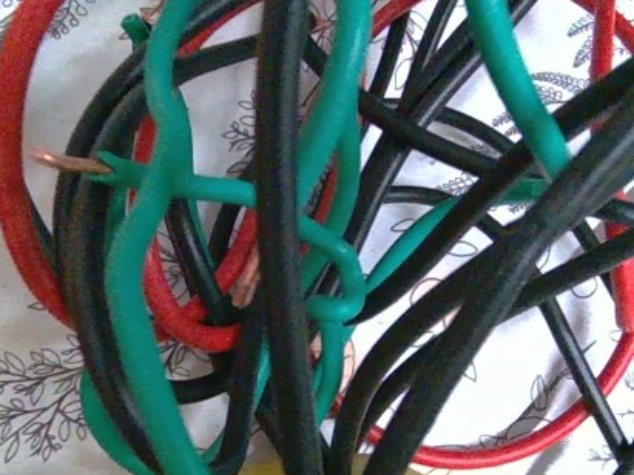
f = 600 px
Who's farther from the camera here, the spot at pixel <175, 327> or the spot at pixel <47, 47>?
The spot at pixel <47, 47>.
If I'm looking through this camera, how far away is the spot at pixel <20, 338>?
9.4 centimetres.
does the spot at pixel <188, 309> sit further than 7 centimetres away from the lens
Yes.
